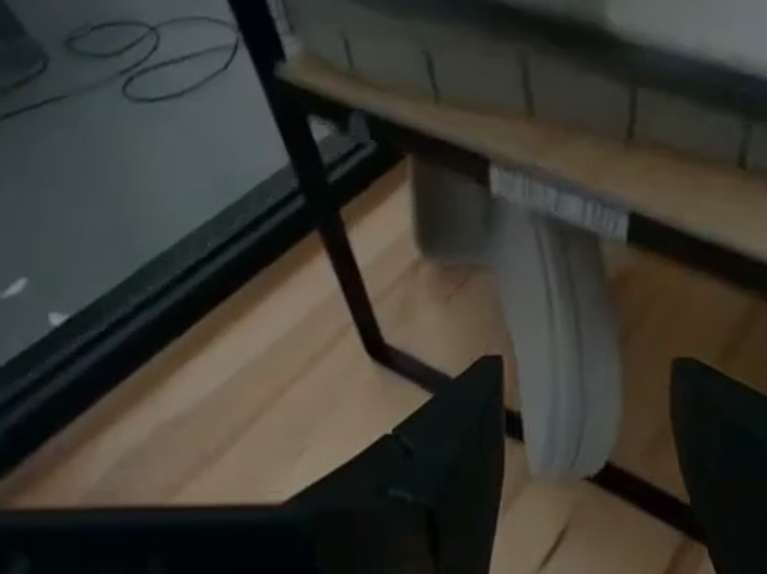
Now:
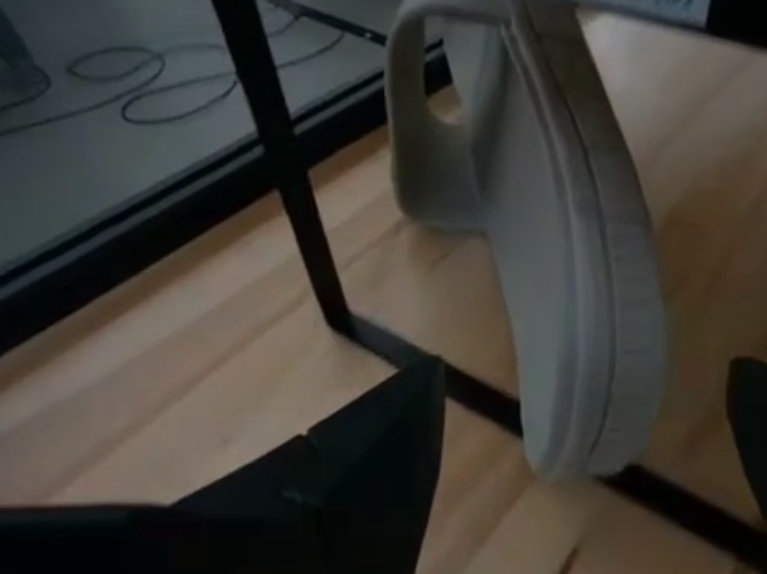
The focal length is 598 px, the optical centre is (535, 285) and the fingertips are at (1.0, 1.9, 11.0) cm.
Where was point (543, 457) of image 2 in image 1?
[541, 461]
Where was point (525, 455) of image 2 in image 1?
[527, 460]
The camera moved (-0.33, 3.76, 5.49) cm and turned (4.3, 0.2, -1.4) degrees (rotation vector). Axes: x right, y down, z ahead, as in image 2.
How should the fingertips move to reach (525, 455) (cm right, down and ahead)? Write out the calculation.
Same point in image 1: (527, 460)
Lens distortion: small
With the camera's turn undone = (527, 460) rotated by (-4.3, -0.2, 1.4) degrees = (520, 510)
Parallax in y = 510 - 455 = 55 px
Pixels from centre = 510 - 285 = 225 px
Depth = (focal length * move down - pixels from centre * move ahead) / parallax = (598 * 3.76 - 225 * 5.49) / 55 = (2248.48 - 1235.25) / 55 = 1013.23 / 55 = 18.4 cm
Right of the camera = (x - centre x) * depth / focal length = (525 - 535) * 18.4 / 598 = -0.3 cm
Down from the camera = (y - centre y) * depth / focal length = (455 - 285) * 18.4 / 598 = 5.2 cm
Offset = (right, down, depth) - fingertips = (-0.3, 5.2, 18.4) - (1.0, 1.9, 11.0) = (-1.3, 3.3, 7.4) cm
Between the fingers? no
